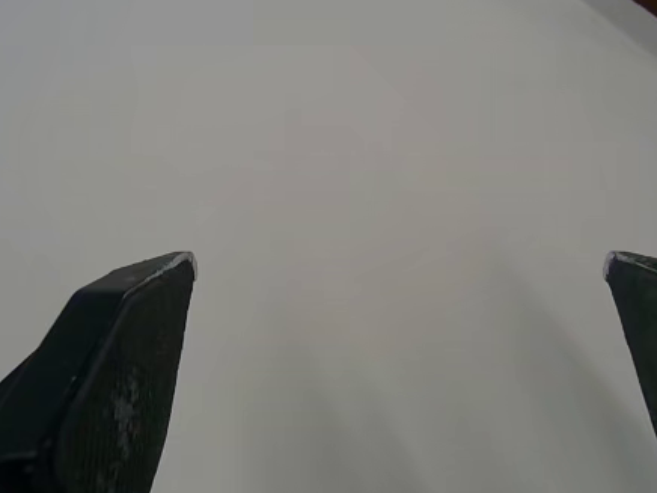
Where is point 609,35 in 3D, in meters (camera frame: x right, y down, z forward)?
(0.127, -0.095, 0.257)

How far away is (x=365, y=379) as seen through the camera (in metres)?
0.170

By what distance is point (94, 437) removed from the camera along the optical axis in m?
0.064

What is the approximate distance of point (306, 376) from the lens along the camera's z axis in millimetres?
170

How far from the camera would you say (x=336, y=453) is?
6.22 inches

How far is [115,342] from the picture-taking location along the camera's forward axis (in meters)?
0.068

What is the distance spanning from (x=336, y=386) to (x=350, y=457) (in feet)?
0.064

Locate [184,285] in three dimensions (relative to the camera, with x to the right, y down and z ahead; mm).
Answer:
(-23, 6, 97)

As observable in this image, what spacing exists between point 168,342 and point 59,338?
0.022m

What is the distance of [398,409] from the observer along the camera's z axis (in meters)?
0.164

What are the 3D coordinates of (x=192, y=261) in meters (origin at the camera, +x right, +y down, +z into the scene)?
(-0.023, 0.002, 0.101)

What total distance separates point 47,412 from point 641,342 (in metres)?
0.080

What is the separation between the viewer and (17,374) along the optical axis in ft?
0.209

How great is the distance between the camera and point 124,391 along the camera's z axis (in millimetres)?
71

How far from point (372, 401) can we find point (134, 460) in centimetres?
9.9

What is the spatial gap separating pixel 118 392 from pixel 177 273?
2.7 centimetres

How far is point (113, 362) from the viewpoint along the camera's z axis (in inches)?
2.67
